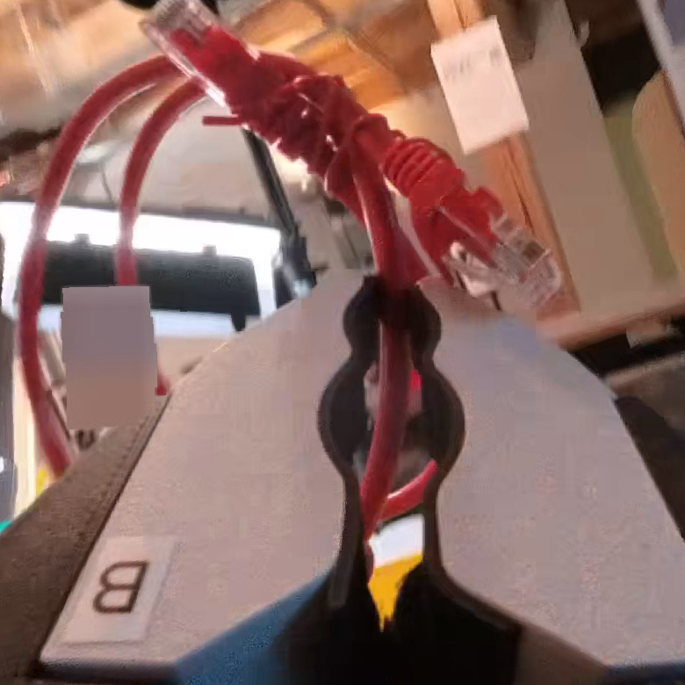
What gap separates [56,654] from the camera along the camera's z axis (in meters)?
0.067

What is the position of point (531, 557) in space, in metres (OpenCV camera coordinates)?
(0.020, 0.022, 0.072)

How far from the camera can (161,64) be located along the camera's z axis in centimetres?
16.3

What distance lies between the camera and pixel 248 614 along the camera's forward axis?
0.069m

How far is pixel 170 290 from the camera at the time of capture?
0.731 m

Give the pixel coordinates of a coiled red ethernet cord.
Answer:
[330, 130]

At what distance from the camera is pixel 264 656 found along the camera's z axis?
0.221 feet

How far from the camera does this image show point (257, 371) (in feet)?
0.331

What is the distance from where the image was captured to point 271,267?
77.3 cm

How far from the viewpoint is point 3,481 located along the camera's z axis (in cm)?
91.5
